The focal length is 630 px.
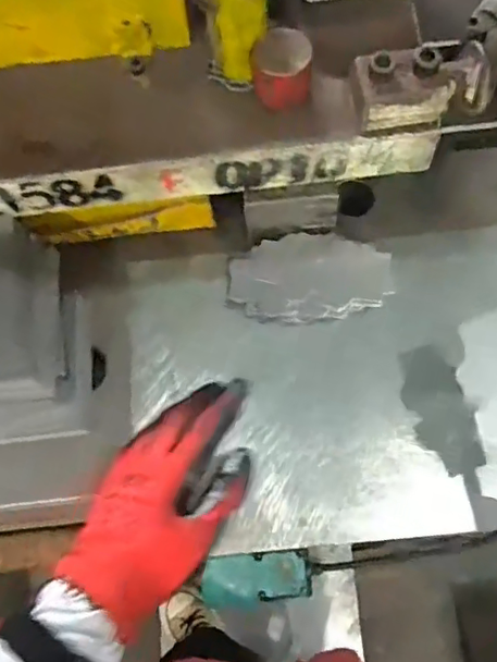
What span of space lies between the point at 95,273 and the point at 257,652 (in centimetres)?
87.9

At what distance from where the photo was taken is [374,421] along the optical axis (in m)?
0.516

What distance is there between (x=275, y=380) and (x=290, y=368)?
17 millimetres

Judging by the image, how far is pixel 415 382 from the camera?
519 millimetres

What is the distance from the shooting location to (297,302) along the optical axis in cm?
51.8

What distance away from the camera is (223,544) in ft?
1.589

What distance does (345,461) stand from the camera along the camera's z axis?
1.666 ft

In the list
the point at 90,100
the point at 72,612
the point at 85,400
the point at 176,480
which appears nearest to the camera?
the point at 72,612

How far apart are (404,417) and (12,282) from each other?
326mm

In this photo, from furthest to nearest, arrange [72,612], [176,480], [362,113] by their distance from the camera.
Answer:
1. [362,113]
2. [176,480]
3. [72,612]

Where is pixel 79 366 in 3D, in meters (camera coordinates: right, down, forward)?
(-0.143, 0.031, 0.538)

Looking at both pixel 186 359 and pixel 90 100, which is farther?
pixel 186 359

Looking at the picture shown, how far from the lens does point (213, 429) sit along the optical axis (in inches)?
15.85

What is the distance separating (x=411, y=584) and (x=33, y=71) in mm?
1153

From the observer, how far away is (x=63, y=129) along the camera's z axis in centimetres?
48.0

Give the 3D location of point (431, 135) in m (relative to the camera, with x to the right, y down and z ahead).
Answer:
(0.133, -0.142, 0.460)

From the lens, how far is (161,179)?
0.475 m

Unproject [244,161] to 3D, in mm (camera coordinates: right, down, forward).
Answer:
(-3, -123, 466)

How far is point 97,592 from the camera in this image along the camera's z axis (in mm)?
342

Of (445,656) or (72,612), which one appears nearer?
(72,612)

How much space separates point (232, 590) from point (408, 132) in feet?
3.061

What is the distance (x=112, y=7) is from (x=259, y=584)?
1.000 meters

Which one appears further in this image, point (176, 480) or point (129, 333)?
point (129, 333)
